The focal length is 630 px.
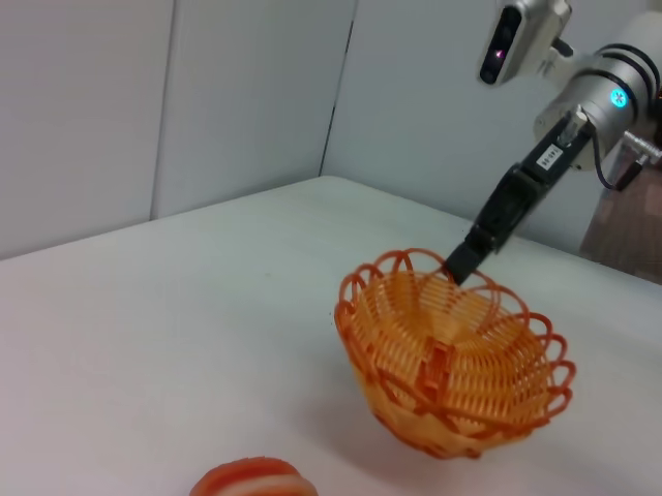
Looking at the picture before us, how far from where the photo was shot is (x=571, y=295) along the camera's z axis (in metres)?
0.678

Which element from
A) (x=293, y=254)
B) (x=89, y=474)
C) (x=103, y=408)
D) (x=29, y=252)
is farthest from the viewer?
(x=293, y=254)

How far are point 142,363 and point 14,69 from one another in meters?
0.220

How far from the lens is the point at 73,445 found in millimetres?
316

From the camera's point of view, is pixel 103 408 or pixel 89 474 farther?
pixel 103 408

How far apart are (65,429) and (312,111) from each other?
23.76 inches

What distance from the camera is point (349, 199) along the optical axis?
0.840 meters

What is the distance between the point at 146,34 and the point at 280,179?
0.331 m

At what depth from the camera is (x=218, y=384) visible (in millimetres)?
389

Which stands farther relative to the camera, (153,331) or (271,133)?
(271,133)

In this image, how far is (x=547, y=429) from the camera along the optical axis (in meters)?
0.424

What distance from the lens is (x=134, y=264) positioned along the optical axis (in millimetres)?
521

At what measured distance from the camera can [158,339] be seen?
0.422 metres

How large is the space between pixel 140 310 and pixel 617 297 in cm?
52.0

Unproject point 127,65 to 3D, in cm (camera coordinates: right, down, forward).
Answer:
(-16.1, -15.2, 52.1)

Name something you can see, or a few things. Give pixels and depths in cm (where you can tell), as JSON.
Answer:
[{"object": "bread", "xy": [253, 478], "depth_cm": 26.8}, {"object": "basket", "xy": [455, 357]}]

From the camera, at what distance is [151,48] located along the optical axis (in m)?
0.538

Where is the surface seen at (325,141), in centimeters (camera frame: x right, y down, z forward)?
(0.2, -16.0, 91.6)
